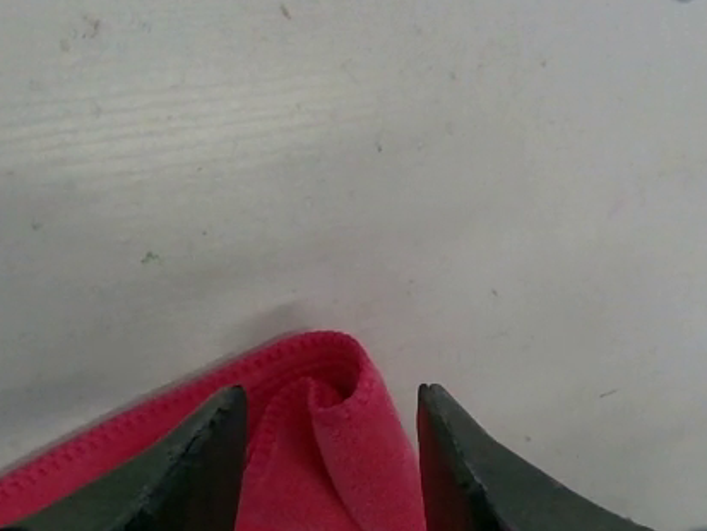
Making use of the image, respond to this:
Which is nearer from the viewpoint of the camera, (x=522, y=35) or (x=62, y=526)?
(x=62, y=526)

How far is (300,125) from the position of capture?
22.2 cm

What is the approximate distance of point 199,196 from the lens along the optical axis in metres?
0.209

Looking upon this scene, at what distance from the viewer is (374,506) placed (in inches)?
8.52

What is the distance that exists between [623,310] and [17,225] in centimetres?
24.2

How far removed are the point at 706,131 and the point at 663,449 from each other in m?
0.153

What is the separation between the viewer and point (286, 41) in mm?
217

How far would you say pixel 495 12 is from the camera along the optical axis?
0.251 m

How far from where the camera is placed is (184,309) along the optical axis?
21.0cm

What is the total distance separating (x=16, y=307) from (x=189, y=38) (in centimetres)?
9.3

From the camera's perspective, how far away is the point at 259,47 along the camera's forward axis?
21.3 centimetres

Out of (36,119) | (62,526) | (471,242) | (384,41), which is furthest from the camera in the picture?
(471,242)

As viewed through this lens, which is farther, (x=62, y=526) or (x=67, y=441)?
(x=67, y=441)

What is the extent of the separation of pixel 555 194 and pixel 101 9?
0.179 meters

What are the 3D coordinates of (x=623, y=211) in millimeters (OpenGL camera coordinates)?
(119, 24, -290)

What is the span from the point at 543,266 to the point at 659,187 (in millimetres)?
76

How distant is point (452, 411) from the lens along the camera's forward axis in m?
0.123

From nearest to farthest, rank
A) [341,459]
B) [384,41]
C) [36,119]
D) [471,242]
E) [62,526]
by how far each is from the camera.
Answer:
1. [62,526]
2. [36,119]
3. [341,459]
4. [384,41]
5. [471,242]

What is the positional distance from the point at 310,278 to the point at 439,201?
0.057m

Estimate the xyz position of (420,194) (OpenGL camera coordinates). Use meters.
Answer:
(0.024, 0.026, -0.244)

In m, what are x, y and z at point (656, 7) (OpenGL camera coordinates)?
(0.132, 0.112, -0.287)

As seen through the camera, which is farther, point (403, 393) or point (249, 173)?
point (403, 393)

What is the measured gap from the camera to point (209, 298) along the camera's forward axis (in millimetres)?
213
